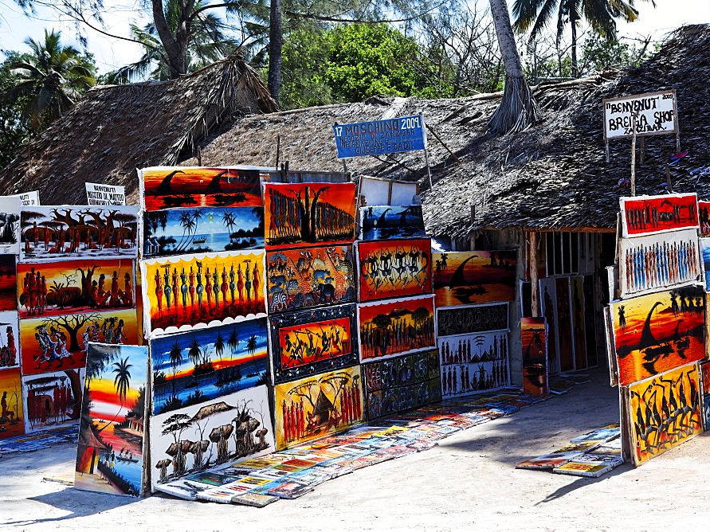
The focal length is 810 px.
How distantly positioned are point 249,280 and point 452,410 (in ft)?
10.8

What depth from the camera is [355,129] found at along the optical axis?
11.3m

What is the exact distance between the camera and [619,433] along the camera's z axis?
7.85m

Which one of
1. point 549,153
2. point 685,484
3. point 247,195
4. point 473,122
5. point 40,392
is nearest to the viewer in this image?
point 685,484

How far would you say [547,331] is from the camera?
10.3 m

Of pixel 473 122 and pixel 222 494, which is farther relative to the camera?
pixel 473 122

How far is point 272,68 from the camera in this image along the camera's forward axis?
22341 mm

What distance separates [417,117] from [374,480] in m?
5.63

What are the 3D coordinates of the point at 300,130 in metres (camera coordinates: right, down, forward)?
(-1.08, -2.67, 16.00)

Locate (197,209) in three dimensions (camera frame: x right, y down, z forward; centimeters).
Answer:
(-142, -51, 728)

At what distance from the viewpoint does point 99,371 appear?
6.92 meters

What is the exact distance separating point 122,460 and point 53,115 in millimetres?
27139

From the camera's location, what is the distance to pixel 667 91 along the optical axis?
9.74m

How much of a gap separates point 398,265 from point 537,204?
2009mm

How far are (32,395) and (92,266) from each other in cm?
162

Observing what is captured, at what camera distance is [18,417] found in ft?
29.7

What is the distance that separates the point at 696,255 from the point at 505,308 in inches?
129

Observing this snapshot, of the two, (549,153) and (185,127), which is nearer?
(549,153)

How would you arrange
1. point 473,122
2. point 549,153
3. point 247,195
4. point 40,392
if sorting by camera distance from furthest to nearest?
point 473,122 → point 549,153 → point 40,392 → point 247,195

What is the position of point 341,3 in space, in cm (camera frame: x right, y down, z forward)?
(-37, -720, 2231)

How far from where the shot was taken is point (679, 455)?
23.4 ft

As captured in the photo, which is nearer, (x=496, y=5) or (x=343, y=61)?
(x=496, y=5)

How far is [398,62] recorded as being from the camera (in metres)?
28.9
